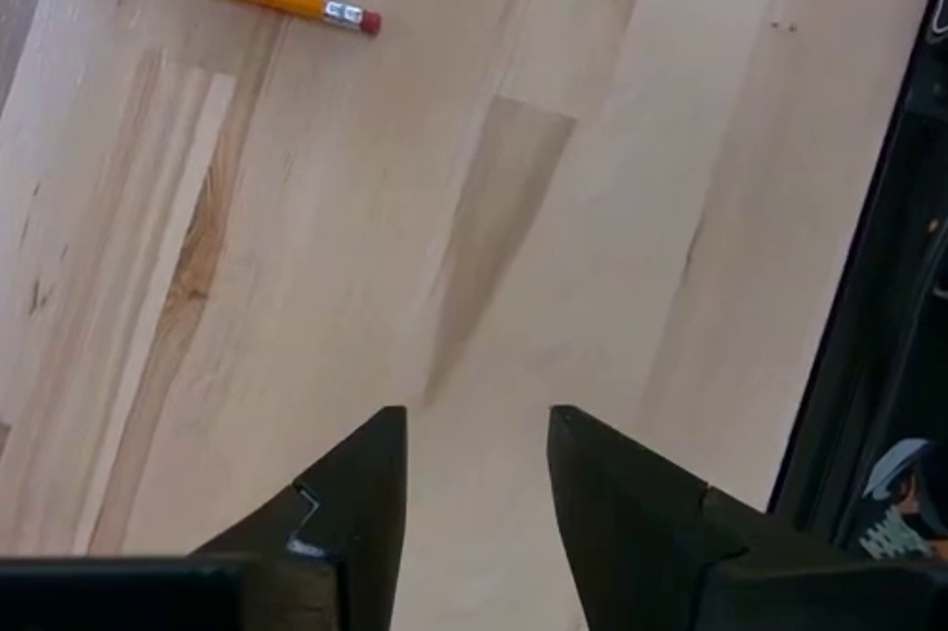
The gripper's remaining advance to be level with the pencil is 149 mm.
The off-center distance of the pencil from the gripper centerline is 45 mm left.
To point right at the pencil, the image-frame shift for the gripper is up.
